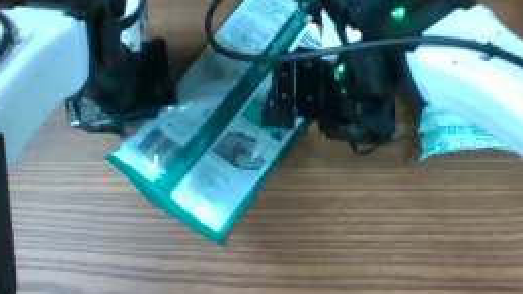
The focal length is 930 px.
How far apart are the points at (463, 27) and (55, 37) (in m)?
0.269
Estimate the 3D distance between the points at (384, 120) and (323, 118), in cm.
6.1
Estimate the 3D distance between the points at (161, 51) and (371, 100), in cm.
20.4
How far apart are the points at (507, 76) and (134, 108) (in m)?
0.385
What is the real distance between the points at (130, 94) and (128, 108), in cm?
2.4
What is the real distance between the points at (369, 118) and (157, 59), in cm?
19.9
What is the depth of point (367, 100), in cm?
75.8
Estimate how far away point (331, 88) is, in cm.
77.8
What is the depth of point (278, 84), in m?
0.802
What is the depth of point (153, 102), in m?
0.826
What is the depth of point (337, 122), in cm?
79.2
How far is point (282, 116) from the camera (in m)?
0.801
